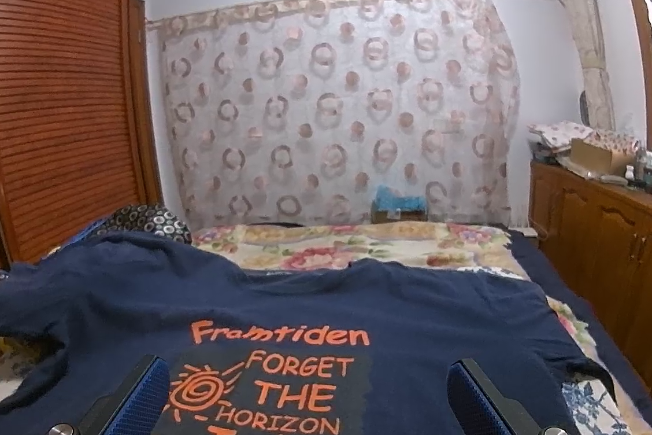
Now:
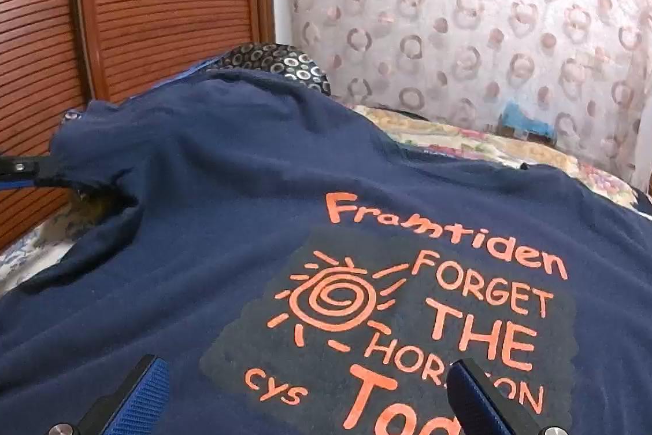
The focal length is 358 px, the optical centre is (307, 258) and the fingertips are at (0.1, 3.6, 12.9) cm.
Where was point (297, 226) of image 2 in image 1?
[172, 349]
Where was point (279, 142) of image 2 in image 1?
[156, 289]
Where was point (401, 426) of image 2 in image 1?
out of view
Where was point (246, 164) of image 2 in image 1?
[135, 310]
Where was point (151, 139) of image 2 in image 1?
[66, 298]
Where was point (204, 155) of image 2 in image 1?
[105, 306]
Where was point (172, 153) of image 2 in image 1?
[83, 307]
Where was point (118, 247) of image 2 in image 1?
[57, 378]
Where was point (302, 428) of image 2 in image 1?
out of view
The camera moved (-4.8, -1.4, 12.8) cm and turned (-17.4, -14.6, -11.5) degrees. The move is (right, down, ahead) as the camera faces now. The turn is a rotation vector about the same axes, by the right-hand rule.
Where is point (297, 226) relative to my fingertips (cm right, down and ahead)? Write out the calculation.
Same point in image 1: (172, 349)
Lens distortion: too large to triangulate
Depth ≈ 27.1 cm
Right of the camera = (x - centre x) × depth / focal length = (297 - 307) × 27.1 / 358 = -0.8 cm
Down from the camera = (y - centre y) × depth / focal length = (226 - 258) × 27.1 / 358 = -2.4 cm
From the fingertips = (right, down, depth) - fingertips = (-0.8, -2.4, 27.1) - (0.1, 3.6, 12.9) = (-0.9, -6.0, 14.2) cm
Between the fingers? no
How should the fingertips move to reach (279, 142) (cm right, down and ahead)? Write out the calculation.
Same point in image 1: (156, 289)
Lens distortion: too large to triangulate
Depth ≈ 33.9 cm
Right of the camera ≈ -2.7 cm
Down from the camera ≈ -11.5 cm
From the fingertips = (right, down, depth) - fingertips = (-2.7, -11.5, 33.9) - (0.1, 3.6, 12.9) = (-2.8, -15.1, 21.0) cm
Between the fingers? no
